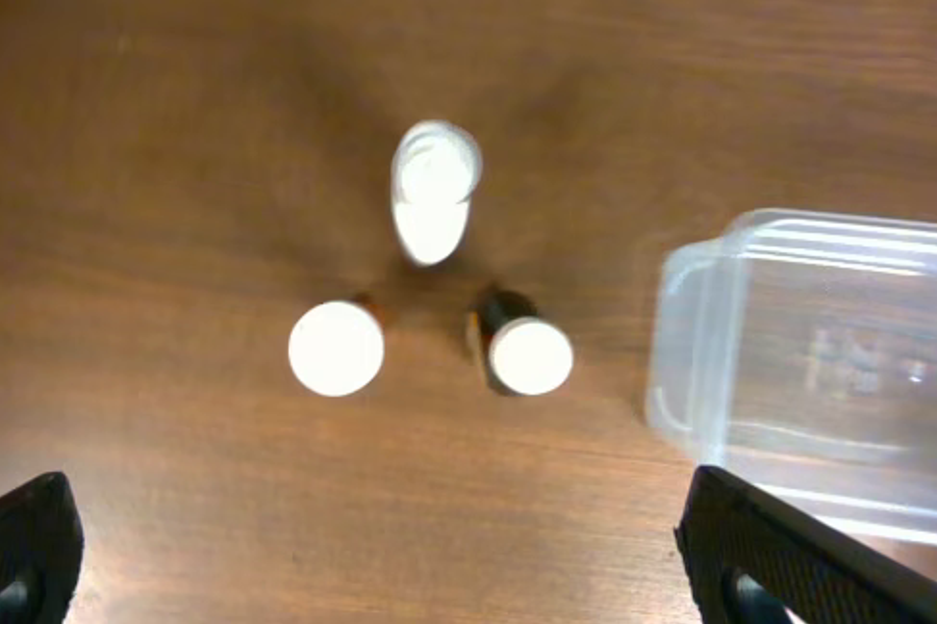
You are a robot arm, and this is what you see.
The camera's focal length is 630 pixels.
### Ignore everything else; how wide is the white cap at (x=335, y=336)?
3.5 cm.

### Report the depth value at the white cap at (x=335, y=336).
23.4 cm.

